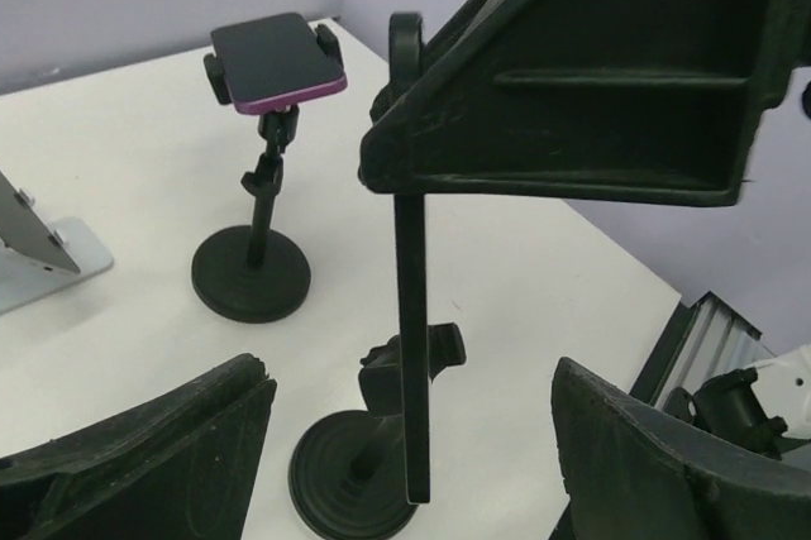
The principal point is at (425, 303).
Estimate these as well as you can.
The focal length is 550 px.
From the gripper's fingertips, what is the position of the purple phone, in cm? Axes: x right, y down, z forward. Answer: (-8.7, -16.3, 19.8)
